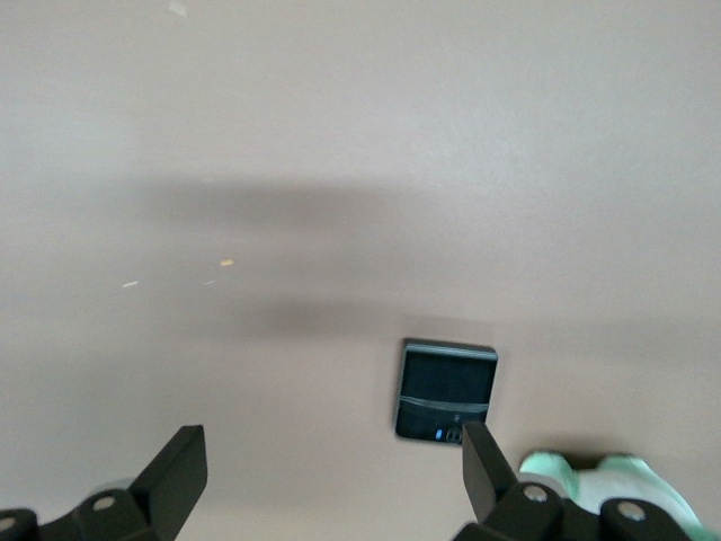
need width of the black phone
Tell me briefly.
Looks like 71 mm.
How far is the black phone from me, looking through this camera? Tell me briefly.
Its depth is about 336 mm.
